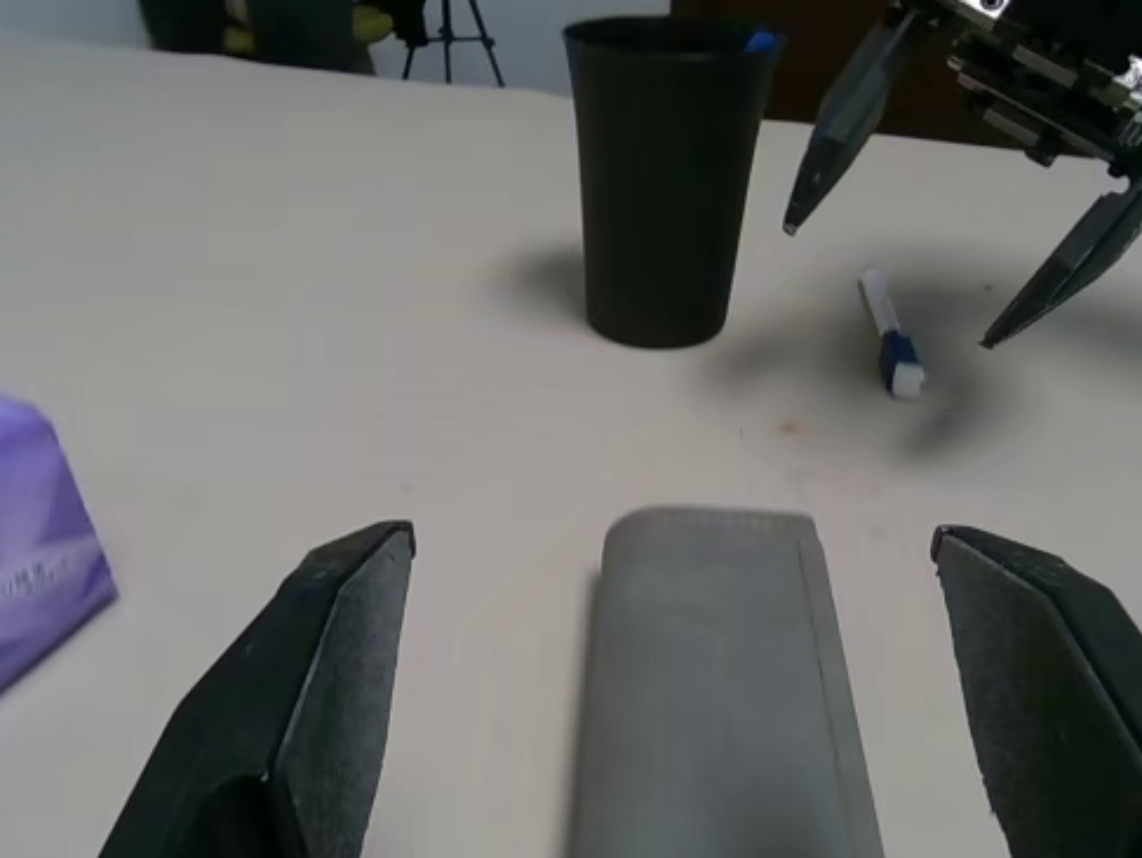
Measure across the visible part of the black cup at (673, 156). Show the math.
True size ≈ 13.3 cm
Edge pixels: (673, 17), (673, 346)
Size in the image = 346 - 17 = 329 px
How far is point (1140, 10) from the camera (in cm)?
25.8
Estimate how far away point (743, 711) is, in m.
0.188
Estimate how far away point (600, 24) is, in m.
0.362
